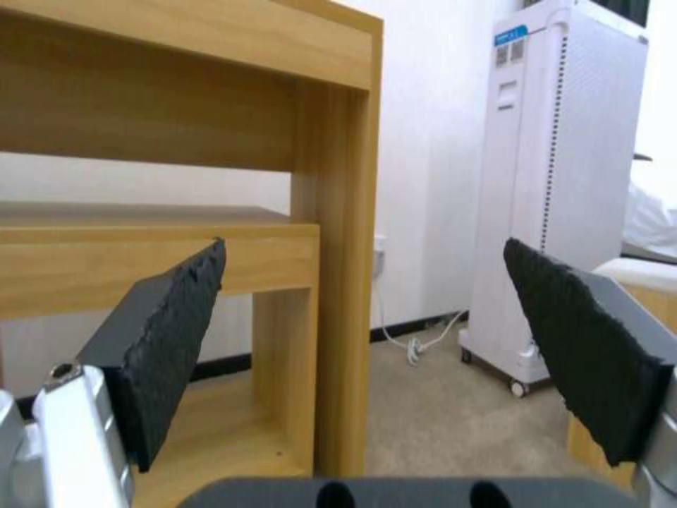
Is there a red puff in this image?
no

Give a pixel on a white appliance, and its distance along the optical axis in mm.
(565,176), 1119 mm

